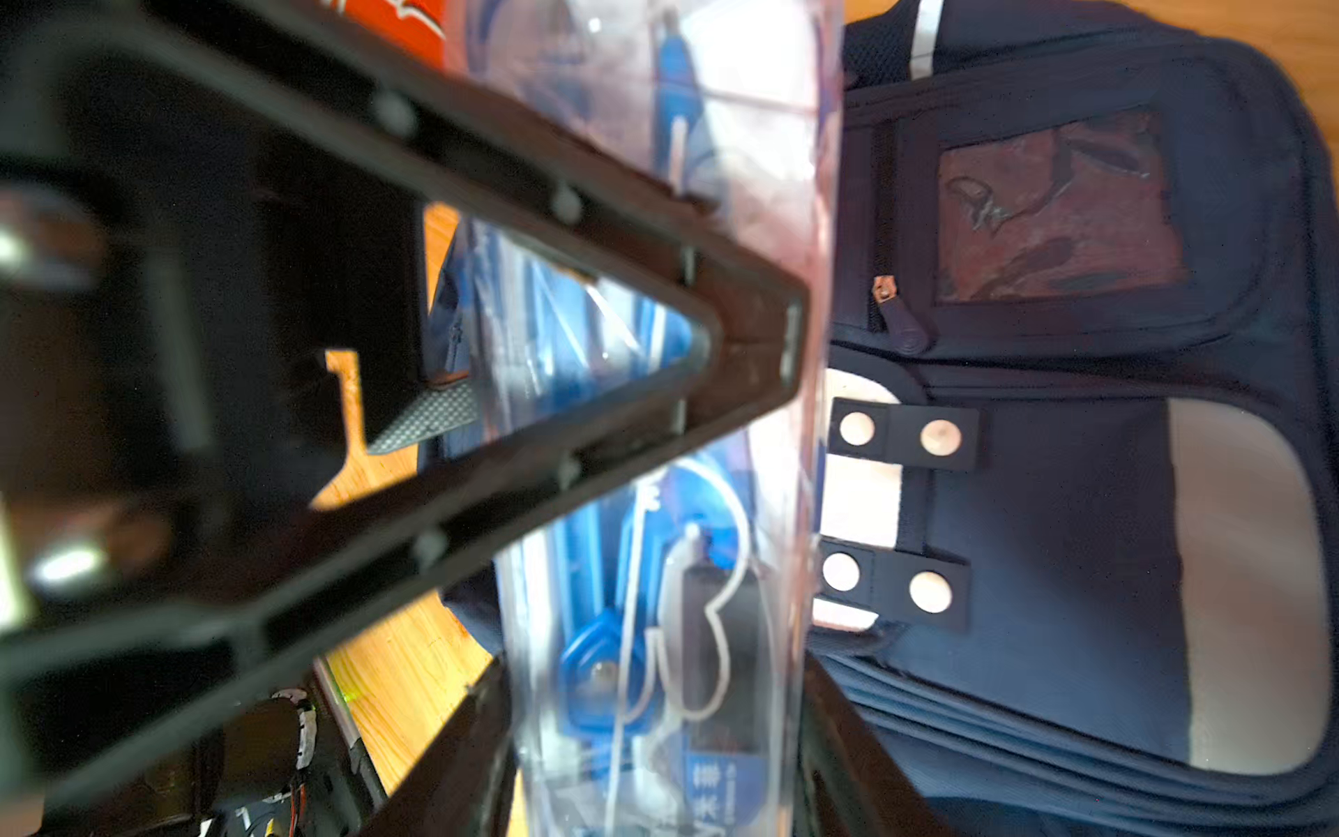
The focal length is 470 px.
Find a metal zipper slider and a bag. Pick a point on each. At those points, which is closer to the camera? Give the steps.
Metal zipper slider: at (909, 335), depth ≈ 21.2 cm
Bag: at (1081, 538), depth ≈ 16.8 cm
Comparison: 16.8 < 21.2
Closer: bag
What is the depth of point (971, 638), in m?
0.17
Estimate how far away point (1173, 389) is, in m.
0.17
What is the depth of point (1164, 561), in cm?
15.7
